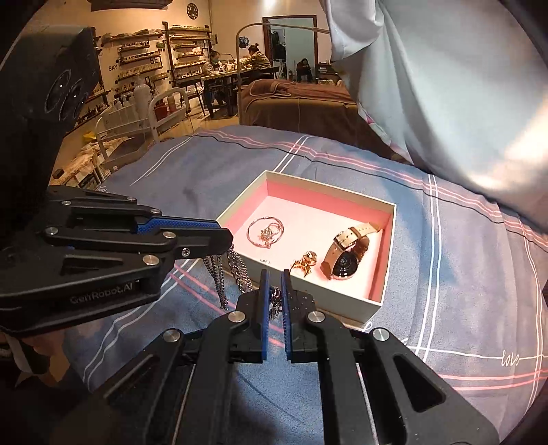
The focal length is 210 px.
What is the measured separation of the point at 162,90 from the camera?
275.9 cm

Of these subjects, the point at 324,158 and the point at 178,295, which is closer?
the point at 178,295

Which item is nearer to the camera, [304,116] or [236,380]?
[236,380]

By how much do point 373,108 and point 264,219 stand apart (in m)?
0.408

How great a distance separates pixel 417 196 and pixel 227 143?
0.436 m

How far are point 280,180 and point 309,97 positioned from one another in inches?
38.00

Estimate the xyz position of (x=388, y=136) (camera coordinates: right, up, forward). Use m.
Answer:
(0.302, 0.224, 0.462)

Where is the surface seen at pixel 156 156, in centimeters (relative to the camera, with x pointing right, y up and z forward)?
(-30.9, 17.1, 47.4)

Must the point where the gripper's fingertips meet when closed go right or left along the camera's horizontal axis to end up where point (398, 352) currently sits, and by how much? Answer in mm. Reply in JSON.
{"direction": "right", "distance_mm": 43}

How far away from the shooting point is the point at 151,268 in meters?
0.068

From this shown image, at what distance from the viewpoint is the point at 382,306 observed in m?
0.200

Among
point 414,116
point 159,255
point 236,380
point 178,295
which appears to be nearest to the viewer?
point 159,255

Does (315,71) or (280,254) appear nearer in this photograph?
(280,254)

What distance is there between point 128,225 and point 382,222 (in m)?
0.293

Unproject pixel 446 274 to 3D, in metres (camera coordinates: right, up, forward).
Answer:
(0.246, -0.075, 0.217)

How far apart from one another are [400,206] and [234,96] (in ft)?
11.522

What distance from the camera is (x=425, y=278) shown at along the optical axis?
8.71 inches

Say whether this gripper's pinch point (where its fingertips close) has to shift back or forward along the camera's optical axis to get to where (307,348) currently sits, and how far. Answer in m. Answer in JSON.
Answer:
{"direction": "back", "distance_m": 0.062}

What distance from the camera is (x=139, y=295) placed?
67 mm

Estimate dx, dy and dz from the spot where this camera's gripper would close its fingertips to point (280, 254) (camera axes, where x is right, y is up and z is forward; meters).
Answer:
(0.008, -0.005, 0.133)

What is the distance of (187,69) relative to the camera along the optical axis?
123.97 inches

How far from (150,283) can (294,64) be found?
5.274 m

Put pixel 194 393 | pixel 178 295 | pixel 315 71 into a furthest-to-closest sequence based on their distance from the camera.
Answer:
pixel 315 71
pixel 178 295
pixel 194 393

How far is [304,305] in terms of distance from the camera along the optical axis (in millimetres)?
91

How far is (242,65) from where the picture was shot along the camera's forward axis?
2.965 m

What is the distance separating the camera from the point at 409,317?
18.5 cm

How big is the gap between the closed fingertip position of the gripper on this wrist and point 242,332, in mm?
57
